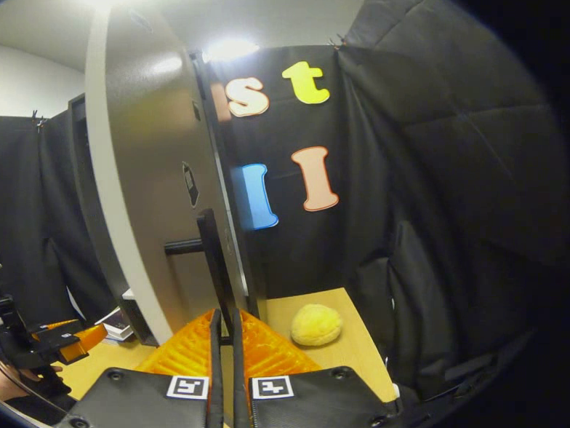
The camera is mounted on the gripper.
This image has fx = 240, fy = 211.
Q: Can you estimate how far the surface at [275, 220] is from the yellow fuzzy ball @ [315, 325]? I need it in mm. Answer in a sentence.
A: I'd say 542 mm.
Q: the yellow fuzzy ball @ [315, 325] further than 1000 mm from cam
A: no
Q: From the viewpoint of this shot, is the surface at [35, 148] under 400 mm away?
A: no
Q: camera to the surface at [267, 279] distance pls
I need it in mm. Tell me briefly.
A: 1108 mm, roughly.
Q: Depth to the surface at [275, 220], please. I need it in mm. Answer in a sentence.
A: The depth is 1025 mm.
